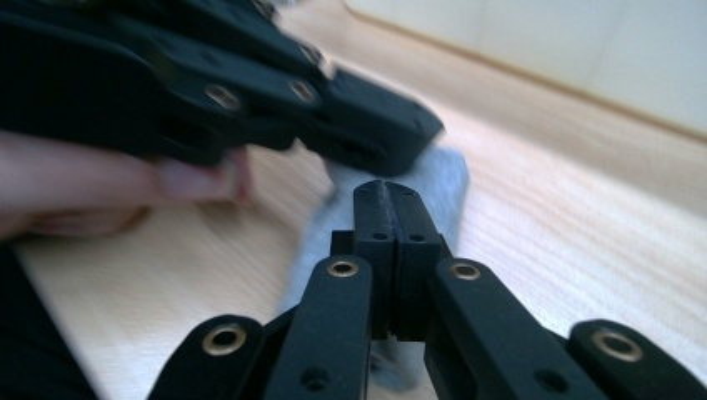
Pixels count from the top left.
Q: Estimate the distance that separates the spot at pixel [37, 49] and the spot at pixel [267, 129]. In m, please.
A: 0.046
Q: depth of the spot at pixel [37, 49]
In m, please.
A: 0.068
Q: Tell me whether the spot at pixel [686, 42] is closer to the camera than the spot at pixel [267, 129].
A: no
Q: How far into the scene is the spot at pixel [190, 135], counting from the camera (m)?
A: 0.088
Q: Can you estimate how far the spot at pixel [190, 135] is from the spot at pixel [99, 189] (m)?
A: 0.029
